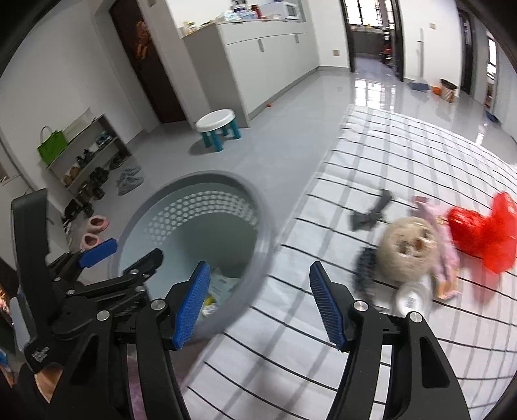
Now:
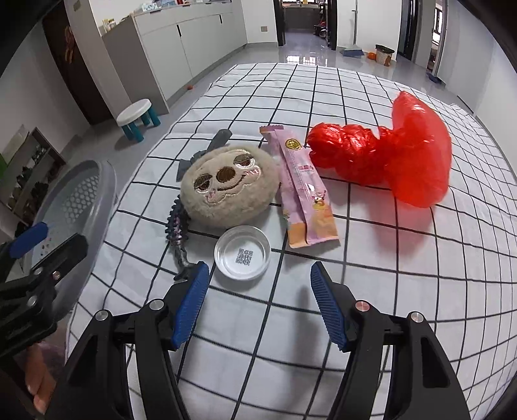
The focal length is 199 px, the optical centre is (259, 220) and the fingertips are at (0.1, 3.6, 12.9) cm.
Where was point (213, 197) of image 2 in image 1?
[411, 262]
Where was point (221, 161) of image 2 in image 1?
[413, 232]
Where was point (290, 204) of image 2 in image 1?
[438, 267]
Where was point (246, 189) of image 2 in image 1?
[430, 258]
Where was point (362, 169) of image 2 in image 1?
[475, 246]
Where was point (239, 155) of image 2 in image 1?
[423, 229]
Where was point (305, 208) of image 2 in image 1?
[449, 273]
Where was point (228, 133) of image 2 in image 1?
[390, 194]
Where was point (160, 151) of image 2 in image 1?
[321, 192]
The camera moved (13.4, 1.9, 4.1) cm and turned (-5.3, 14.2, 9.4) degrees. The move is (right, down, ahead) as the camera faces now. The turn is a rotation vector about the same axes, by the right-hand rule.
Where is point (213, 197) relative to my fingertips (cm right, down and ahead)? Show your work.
Same point in image 1: (411, 262)
Lens distortion: too large to triangulate
Estimated depth ≈ 12.9 cm
Right of the camera = (x - centre x) × depth / focal length = (213 - 259) × 12.9 / 199 = -3.0 cm
Down from the camera = (y - centre y) × depth / focal length = (197 - 220) × 12.9 / 199 = -1.5 cm
Offset = (right, down, depth) - fingertips = (-3.0, -1.5, 12.9) - (0.1, 3.6, 12.9) = (-3.1, -5.1, 0.0) cm
If I closed now, would that point be between the fingertips? no
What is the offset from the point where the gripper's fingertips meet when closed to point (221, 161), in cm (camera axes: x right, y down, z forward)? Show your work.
Same point in image 1: (413, 232)
Lens distortion: too large to triangulate
Estimated depth ≈ 13.9 cm
Right of the camera ≈ -2.8 cm
Down from the camera ≈ -4.3 cm
Offset = (right, down, depth) - fingertips = (-2.8, -4.3, 13.9) - (0.1, 3.6, 12.9) = (-2.9, -7.9, 1.0) cm
If I closed now, would that point be between the fingertips? no
